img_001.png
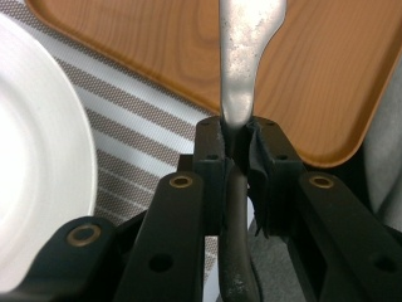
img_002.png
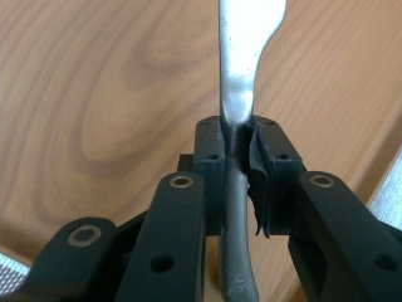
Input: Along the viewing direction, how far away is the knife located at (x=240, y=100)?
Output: 9.5 cm.
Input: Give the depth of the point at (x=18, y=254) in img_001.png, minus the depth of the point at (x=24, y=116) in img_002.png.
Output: 5.2 cm.
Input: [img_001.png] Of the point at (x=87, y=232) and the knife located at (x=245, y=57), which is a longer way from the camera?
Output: The knife located at (x=245, y=57).
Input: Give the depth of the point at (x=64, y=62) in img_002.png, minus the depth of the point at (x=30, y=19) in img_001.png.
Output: -6.4 cm.
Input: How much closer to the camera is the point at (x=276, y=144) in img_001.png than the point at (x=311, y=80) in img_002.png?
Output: 6.9 cm.
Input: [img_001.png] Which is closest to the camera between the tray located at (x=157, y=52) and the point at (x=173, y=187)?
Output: The point at (x=173, y=187).
